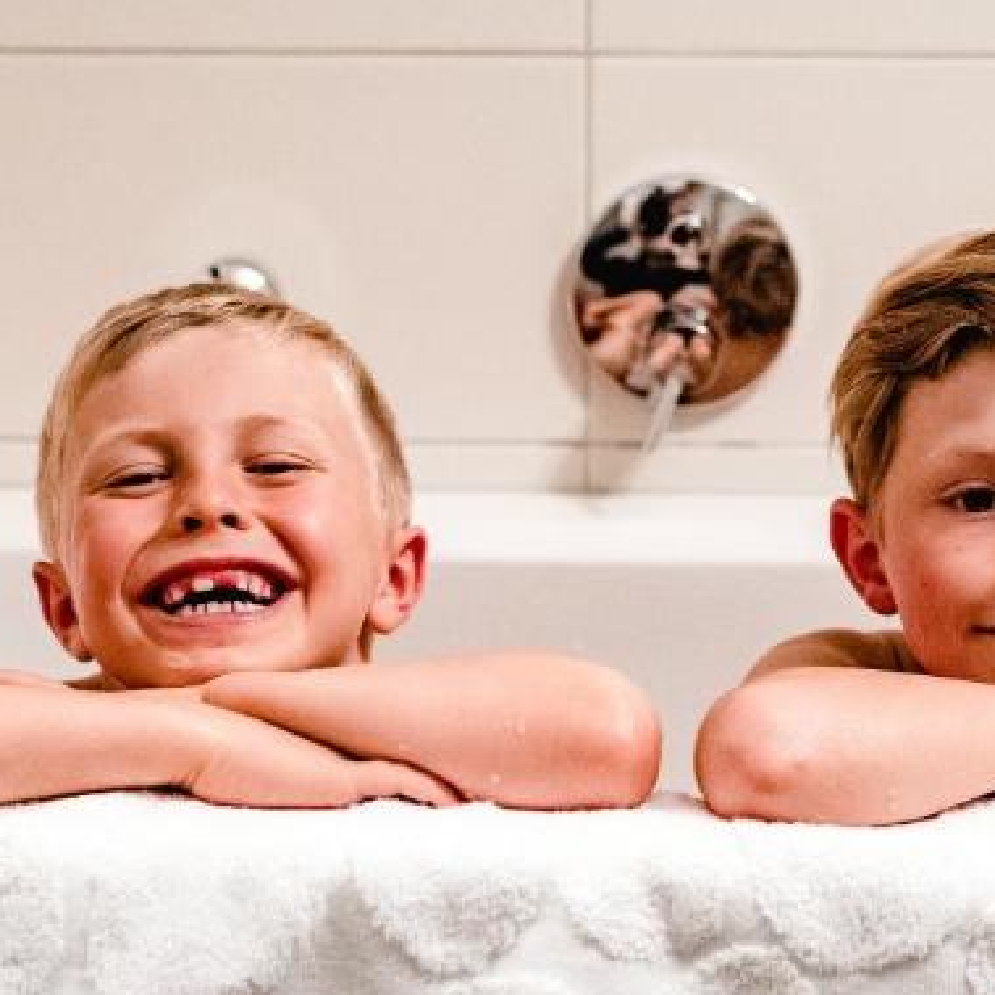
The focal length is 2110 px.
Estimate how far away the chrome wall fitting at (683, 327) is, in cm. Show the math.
Opposite edges: (582, 360), (783, 226)
Real span ≈ 18.0 cm
Span in the image = √((783 − 582)² + (360 − 226)²) = 242 px
Distance from the camera = focal length × real span / span in the image = 2110 × 18.0 / 242 = 156.9 cm
